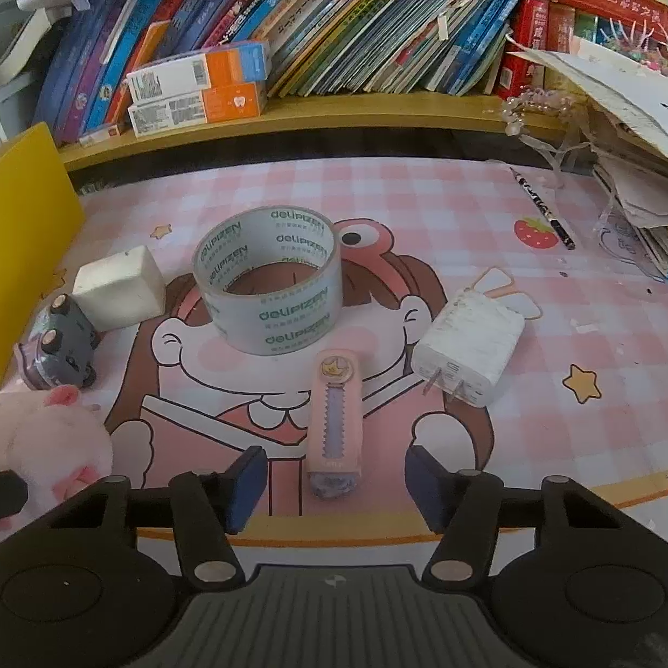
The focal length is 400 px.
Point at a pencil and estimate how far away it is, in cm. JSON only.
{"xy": [542, 207], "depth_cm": 29.2}
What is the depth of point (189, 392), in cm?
20.8
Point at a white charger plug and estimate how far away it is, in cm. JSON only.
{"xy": [470, 345], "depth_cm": 18.4}
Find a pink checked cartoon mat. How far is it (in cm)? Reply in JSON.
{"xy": [588, 322], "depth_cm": 22.1}
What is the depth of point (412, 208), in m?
0.297
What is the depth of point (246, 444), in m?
0.189
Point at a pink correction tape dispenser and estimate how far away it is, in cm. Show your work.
Position in the image: (335, 421)
Edge pixels: (309, 422), (363, 425)
Size in the image = √((363 − 309)² + (425 − 422)²) = 54 px
True size ≈ 2.4 cm
Distance from the camera = focal length × true size / size in the image = 400 × 2.4 / 54 = 17.8 cm
